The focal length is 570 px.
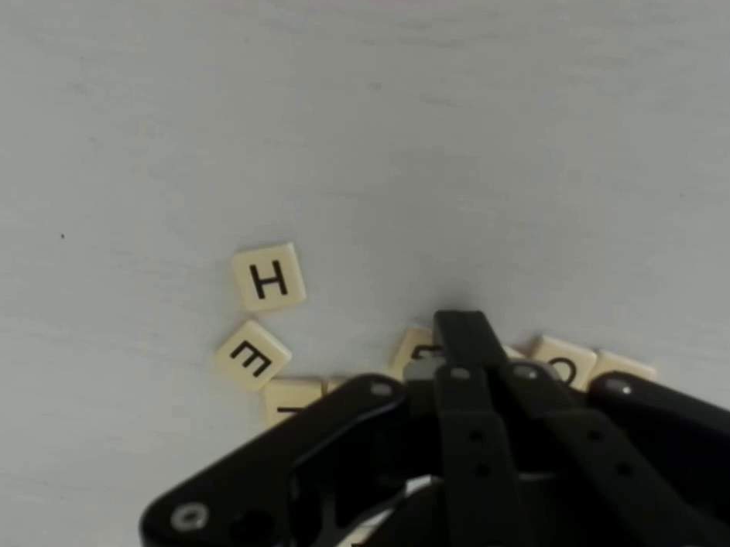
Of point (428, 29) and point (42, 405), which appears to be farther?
point (42, 405)

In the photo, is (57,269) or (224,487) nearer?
(224,487)

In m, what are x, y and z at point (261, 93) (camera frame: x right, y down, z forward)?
(-0.028, -0.048, 0.152)

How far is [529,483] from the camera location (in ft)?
0.314

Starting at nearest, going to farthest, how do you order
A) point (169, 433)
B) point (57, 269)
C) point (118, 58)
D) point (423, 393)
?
point (423, 393), point (118, 58), point (57, 269), point (169, 433)

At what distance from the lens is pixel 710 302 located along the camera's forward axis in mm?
169

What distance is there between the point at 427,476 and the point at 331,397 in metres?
0.031

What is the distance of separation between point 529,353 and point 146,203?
124 mm

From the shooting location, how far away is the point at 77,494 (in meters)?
0.207

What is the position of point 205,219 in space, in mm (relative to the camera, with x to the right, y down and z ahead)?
(-47, -16, 166)

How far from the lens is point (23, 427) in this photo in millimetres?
197

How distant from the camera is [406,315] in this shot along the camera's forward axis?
6.86 inches

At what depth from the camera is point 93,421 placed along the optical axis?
19.4 centimetres

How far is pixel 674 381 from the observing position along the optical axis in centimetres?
17.9

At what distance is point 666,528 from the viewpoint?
2.93 inches

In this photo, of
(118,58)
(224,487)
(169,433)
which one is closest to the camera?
(224,487)

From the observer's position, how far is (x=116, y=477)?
0.667 feet

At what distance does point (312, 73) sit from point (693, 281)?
124 mm

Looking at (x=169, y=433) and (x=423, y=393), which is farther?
(x=169, y=433)

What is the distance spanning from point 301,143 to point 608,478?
4.37 inches

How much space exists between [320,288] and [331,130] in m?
0.047

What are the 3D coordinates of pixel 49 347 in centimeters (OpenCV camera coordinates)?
(-10.3, 2.4, 18.4)

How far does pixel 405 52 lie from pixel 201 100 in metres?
0.056
